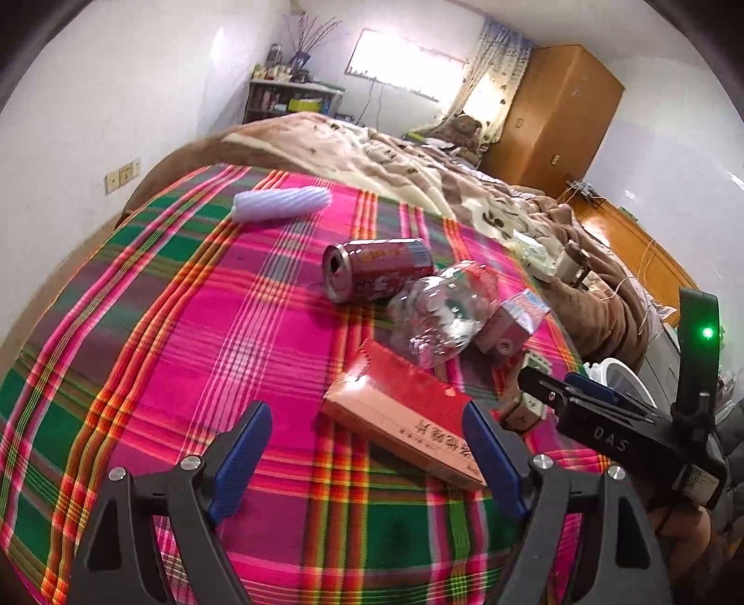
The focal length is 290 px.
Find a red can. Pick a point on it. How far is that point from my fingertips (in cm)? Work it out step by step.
Where the fingertips would meet: pixel (368, 400), depth ~ 13.1 cm
Red can: pixel (377, 275), depth ~ 21.1 cm
Ahead = object depth - fingertip depth = 21.1 - 13.1 = 8.0 cm
Right of the fingertips ~ 0.6 cm
Down from the fingertips ~ -7.3 cm
Straight-line distance = sqrt(ahead**2 + right**2 + down**2) = sqrt(8.0**2 + 0.6**2 + (-7.3)**2) = 10.8 cm
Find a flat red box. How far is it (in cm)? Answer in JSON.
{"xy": [405, 414], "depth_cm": 15.6}
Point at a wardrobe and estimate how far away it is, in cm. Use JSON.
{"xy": [554, 117], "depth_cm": 129.6}
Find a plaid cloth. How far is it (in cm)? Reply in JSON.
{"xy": [163, 354], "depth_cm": 14.7}
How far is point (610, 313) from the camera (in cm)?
68.9
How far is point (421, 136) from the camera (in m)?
2.027
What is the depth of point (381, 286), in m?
0.218
